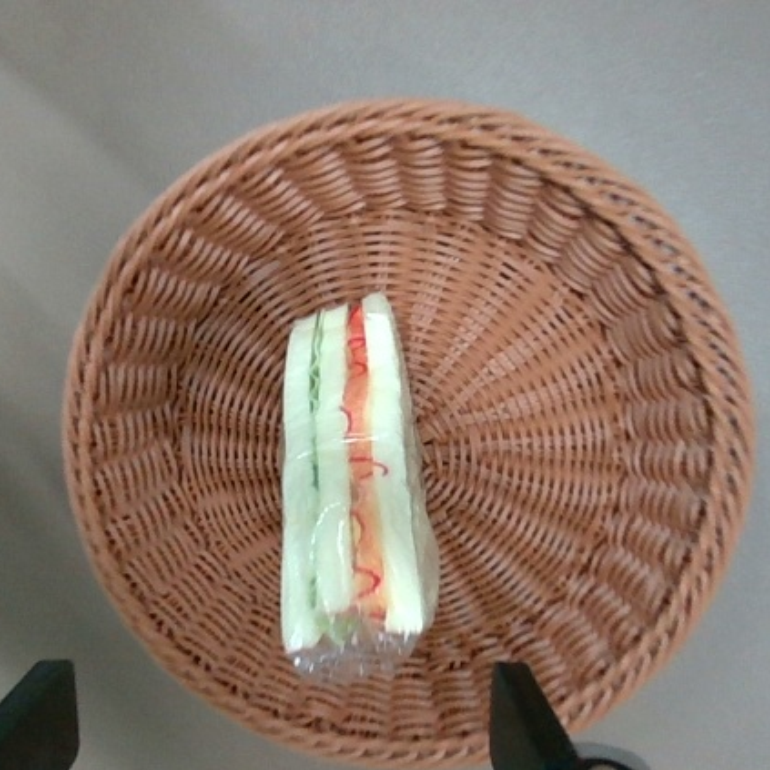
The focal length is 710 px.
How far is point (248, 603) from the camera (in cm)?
36.5
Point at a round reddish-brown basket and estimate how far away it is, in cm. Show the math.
Pixel: (610, 275)
Endpoints: (86, 542), (731, 324)
Size in pixels = sqrt((731 - 86)^2 + (542 - 324)^2) = 681 px
True size: about 28.9 cm
Depth = focal length * true size / size in pixels = 710 * 28.9 / 681 = 30.1 cm
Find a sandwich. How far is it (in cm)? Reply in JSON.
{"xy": [352, 483], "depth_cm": 27.0}
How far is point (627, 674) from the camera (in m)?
0.305
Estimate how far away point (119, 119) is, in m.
0.339
